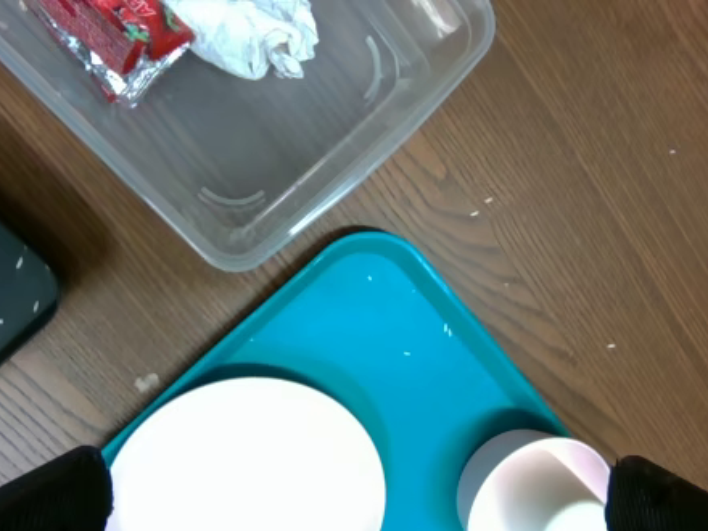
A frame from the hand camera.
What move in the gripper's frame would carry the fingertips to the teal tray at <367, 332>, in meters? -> The TCP reaches the teal tray at <367, 332> after a tool-frame translation of 0.004 meters to the right, 0.113 meters down and 0.245 meters forward.
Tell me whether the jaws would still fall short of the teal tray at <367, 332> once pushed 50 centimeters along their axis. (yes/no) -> no
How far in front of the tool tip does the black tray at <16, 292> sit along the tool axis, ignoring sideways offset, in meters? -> For the fingertips to be even with the black tray at <16, 292>, the arm must advance 0.197 meters.
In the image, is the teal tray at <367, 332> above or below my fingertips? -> In the image, the teal tray at <367, 332> is above the fingertips.
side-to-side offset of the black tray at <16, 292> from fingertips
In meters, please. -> For the fingers to line up with the black tray at <16, 292>, the hand should shift 0.198 meters to the left.
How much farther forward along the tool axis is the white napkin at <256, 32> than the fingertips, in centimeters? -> The forward offset of the white napkin at <256, 32> from the gripper's fingertips along the gripper's axis is 23.9 centimeters.
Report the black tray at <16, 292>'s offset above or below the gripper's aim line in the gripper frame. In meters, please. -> For the arm to point straight at the black tray at <16, 292>, its up/down shift in the end effector's frame is 0.059 meters down.
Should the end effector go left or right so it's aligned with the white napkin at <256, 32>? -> Horizontally, the white napkin at <256, 32> is offset from the gripper to the left.
